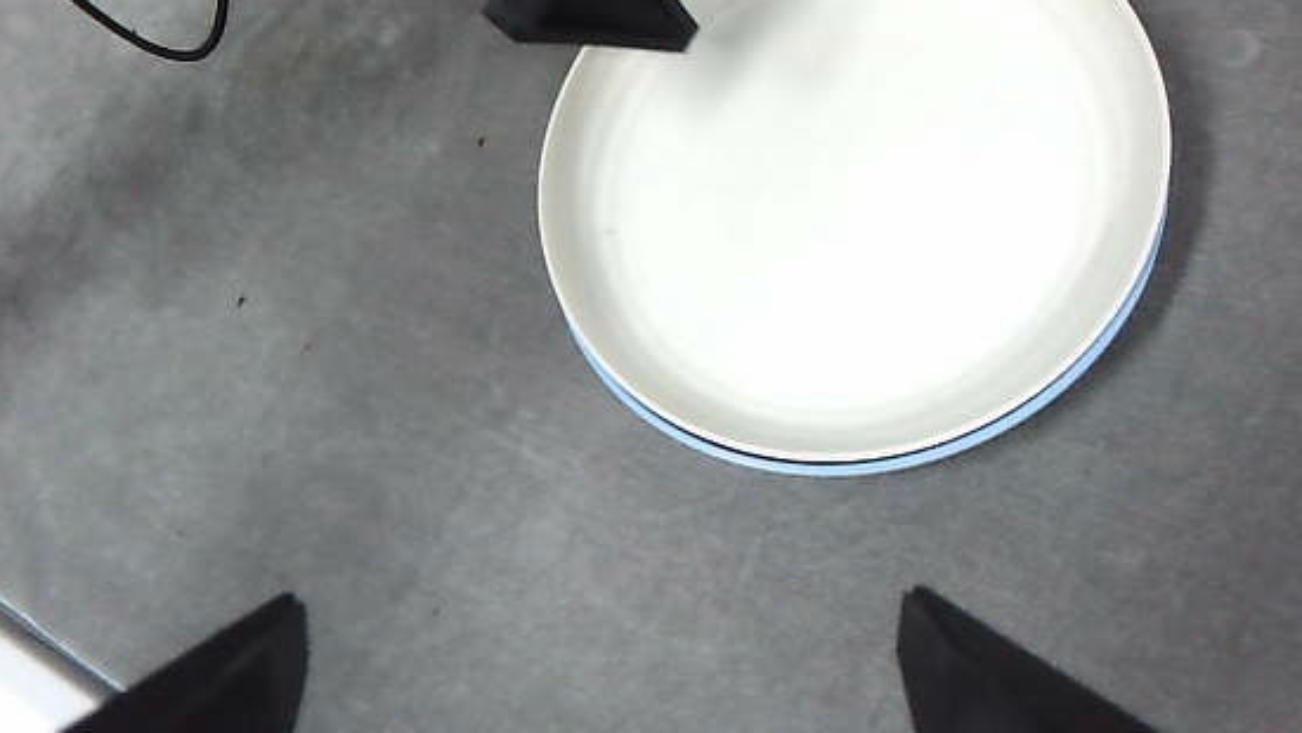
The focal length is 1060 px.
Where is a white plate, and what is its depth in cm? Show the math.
Pixel: (858, 161)
Endpoints: (539, 177), (1168, 177)
Size in pixels = 1168 - 539 = 629 px
Actual size ≈ 20.9 cm
Distance = focal length × actual size / size in pixels = 1060 × 20.9 / 629 = 35.2 cm
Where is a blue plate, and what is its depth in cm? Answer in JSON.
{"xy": [660, 424], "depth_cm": 35.7}
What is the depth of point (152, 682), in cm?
9.9
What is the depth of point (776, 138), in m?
0.391
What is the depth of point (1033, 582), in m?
0.318
